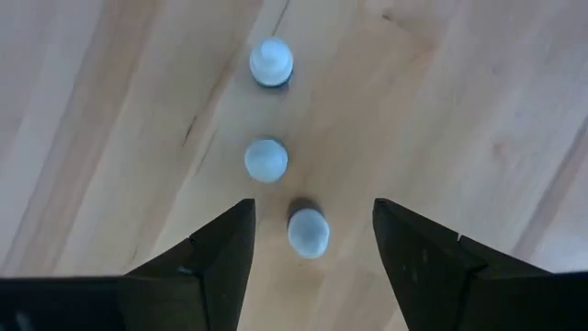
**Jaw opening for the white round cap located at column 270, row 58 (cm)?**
around 1.7 centimetres

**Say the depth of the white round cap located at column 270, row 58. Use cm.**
around 11.0 centimetres

